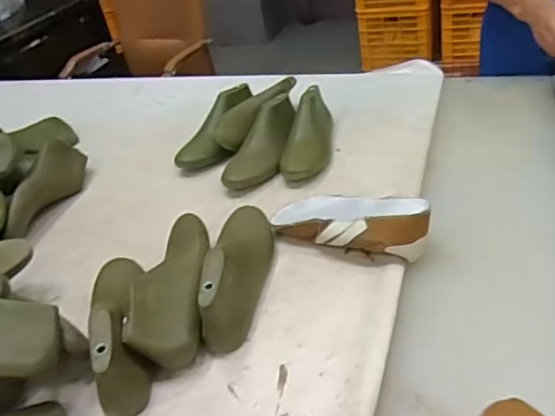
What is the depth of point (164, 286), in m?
0.765
